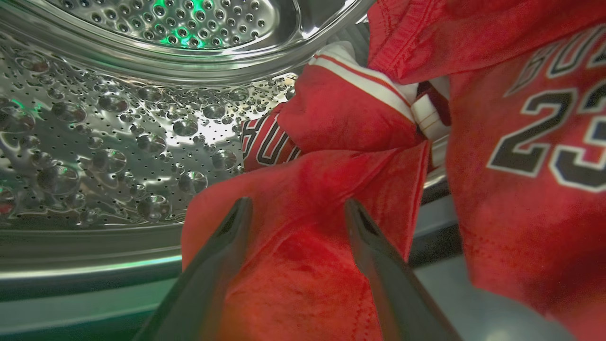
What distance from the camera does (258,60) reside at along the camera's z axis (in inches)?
11.88

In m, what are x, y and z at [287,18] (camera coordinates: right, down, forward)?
(-0.021, -0.203, 0.281)

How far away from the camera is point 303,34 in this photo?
0.29 m

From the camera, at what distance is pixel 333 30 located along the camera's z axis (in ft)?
0.93

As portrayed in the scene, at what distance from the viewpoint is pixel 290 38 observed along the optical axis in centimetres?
29.7

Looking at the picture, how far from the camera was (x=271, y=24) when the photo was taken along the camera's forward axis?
28.4cm

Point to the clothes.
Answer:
(331,118)

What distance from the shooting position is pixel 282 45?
0.30 m

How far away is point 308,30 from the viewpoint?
289mm

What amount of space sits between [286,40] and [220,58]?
87 mm

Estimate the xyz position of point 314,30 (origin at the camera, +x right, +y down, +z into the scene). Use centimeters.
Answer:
(1.2, -19.2, 28.8)

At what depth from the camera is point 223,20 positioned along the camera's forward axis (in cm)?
26.4

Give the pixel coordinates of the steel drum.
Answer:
[118, 132]
